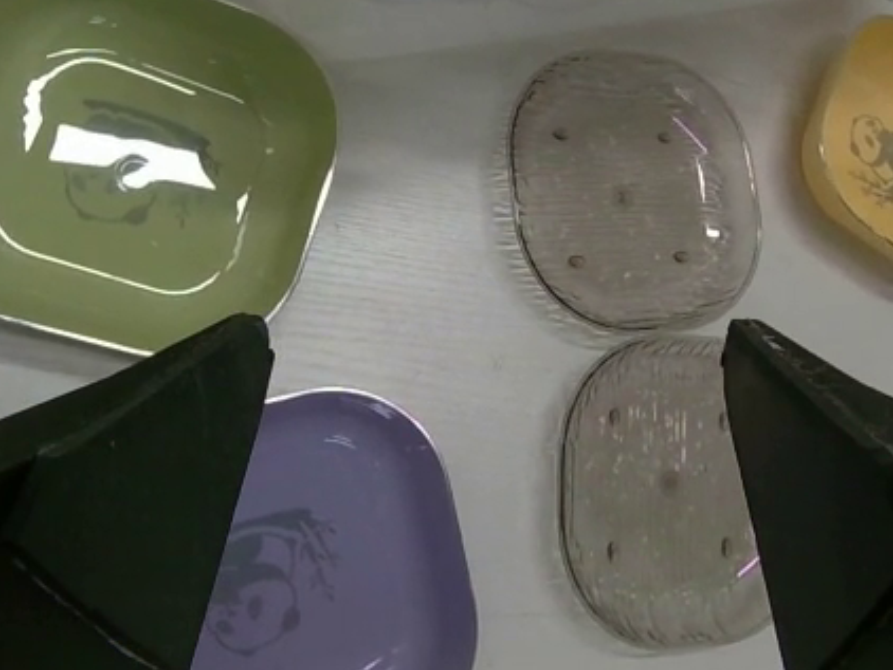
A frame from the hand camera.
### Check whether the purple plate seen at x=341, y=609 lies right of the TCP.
No

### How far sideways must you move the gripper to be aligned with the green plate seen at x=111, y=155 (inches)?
6.4 inches to the left

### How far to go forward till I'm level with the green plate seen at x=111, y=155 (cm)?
15.7 centimetres

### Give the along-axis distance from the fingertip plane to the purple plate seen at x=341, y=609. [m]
0.015 metres

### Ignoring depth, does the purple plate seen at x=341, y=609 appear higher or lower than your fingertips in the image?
Lower

